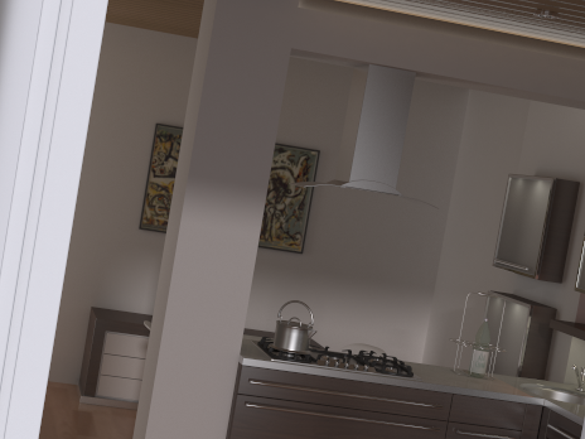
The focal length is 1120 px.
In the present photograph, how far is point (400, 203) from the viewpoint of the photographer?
28.8 feet

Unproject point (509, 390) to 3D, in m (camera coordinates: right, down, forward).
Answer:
(1.12, 0.88, 5.94)

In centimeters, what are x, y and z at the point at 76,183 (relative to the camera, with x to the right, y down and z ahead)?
(-37, -6, 190)

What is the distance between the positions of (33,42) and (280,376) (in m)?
3.85

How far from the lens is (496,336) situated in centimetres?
707

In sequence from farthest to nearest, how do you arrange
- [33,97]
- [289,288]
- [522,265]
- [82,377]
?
[289,288] → [82,377] → [522,265] → [33,97]

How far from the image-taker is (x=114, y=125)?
819 centimetres

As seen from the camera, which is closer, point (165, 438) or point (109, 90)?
point (165, 438)

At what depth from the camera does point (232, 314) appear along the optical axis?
551 centimetres

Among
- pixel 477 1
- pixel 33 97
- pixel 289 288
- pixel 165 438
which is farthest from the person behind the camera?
pixel 289 288

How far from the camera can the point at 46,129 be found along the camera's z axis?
6.15ft

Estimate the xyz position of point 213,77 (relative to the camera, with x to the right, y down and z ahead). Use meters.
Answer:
(-0.38, -0.69, 5.39)

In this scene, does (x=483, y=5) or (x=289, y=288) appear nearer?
(x=483, y=5)

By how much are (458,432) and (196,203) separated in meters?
1.75

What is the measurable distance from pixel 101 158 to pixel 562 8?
422 cm

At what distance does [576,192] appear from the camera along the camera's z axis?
6698mm

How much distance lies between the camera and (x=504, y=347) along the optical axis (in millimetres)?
6932

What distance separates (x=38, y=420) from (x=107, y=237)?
6397 millimetres

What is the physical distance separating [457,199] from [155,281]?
7.87 ft

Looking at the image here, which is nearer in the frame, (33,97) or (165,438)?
(33,97)

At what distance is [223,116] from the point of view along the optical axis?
17.8ft

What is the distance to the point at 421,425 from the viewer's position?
5685mm

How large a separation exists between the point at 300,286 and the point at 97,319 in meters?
1.70
